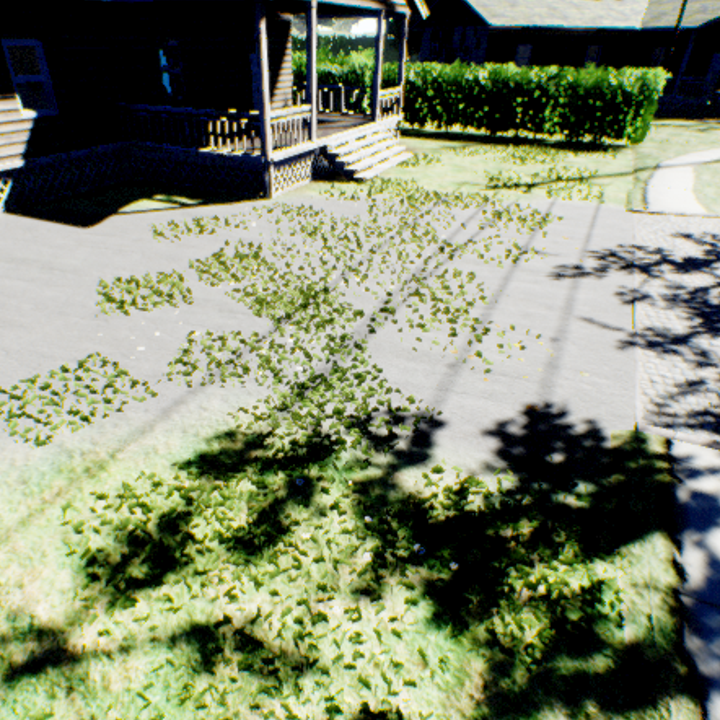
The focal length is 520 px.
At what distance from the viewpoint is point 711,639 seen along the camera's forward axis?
3.75 metres

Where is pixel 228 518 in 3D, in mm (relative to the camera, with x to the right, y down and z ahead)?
(-1179, 1421, 4556)

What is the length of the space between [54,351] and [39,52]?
31.7ft

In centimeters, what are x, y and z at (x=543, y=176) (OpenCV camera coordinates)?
(589, -591, 1740)

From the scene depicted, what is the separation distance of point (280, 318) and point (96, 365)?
8.78 feet

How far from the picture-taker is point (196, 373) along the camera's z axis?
21.7ft

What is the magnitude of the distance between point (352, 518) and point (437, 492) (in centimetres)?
88

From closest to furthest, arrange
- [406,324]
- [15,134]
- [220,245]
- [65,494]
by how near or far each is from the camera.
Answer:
[65,494]
[406,324]
[220,245]
[15,134]

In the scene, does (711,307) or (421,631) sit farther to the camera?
(711,307)

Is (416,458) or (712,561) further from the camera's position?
(416,458)

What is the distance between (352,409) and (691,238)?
32.7ft

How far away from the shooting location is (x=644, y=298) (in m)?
9.12

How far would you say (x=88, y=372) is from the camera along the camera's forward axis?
654 cm

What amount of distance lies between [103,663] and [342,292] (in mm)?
6570

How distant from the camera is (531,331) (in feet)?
26.1

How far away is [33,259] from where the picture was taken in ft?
32.2

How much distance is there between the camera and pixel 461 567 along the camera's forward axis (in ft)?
14.0

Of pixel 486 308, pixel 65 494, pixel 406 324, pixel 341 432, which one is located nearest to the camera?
pixel 65 494

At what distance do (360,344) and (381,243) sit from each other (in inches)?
178

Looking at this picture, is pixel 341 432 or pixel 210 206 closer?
pixel 341 432

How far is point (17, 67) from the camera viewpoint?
1532cm

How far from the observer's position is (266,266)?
9.85 meters

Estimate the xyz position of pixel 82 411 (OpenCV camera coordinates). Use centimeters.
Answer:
(-310, 58, 564)
